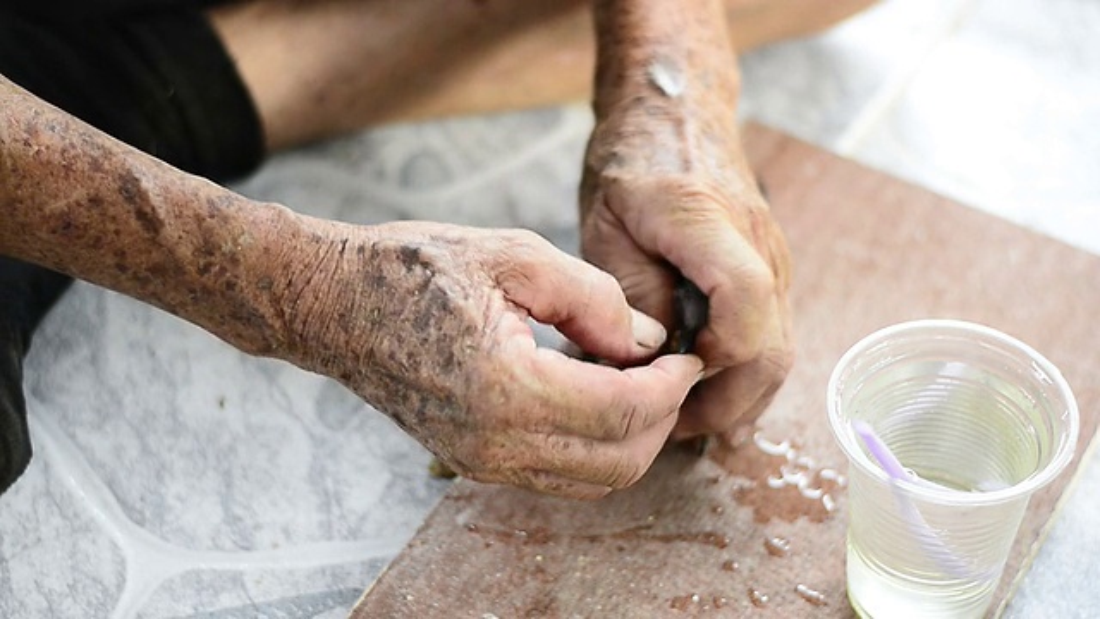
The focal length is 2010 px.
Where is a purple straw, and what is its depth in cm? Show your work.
Pixel: (911, 509)
Endpoints: (856, 420), (961, 576)
Apparent size = √((961 − 856)² + (576 − 420)²) = 188 px
Physical size ≈ 5.7 cm
Distance from the camera = focal length × physical size / apparent size = 2010 × 5.7 / 188 = 60.9 cm
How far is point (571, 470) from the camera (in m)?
0.618
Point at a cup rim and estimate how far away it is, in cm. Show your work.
Pixel: (951, 494)
Endpoints: (829, 389), (1076, 444)
Apparent size = √((1076 − 829)² + (444 − 389)²) = 253 px
Physical size ≈ 7.5 cm
Distance from the camera = focal length × physical size / apparent size = 2010 × 7.5 / 253 = 59.6 cm
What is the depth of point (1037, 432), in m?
0.620
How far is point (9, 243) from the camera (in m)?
0.624
